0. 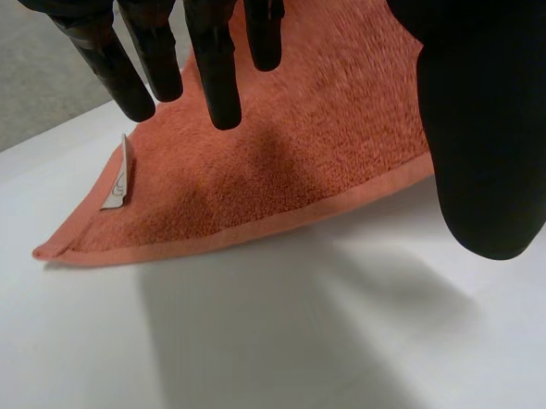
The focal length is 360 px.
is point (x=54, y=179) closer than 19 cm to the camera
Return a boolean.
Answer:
false
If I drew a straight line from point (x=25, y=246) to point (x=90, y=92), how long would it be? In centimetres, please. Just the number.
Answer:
36.3
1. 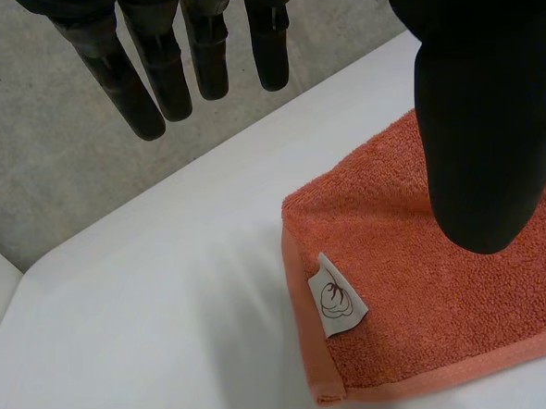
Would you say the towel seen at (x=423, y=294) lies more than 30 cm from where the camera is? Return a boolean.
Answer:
false
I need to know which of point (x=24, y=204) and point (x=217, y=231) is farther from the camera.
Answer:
point (x=24, y=204)
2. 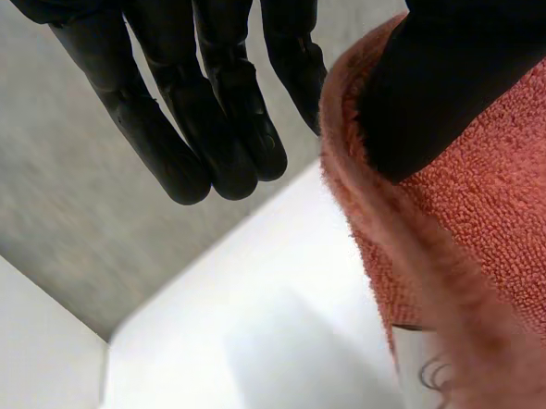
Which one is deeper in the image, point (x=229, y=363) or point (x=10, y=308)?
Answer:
point (x=10, y=308)
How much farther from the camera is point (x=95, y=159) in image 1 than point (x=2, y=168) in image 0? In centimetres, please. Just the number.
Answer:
15.4
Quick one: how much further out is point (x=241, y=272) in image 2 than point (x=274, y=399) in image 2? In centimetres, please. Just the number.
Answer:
20.5
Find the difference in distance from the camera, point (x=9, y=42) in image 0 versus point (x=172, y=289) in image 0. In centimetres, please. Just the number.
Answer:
30.3
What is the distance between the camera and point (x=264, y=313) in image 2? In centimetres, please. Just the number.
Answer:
40.3
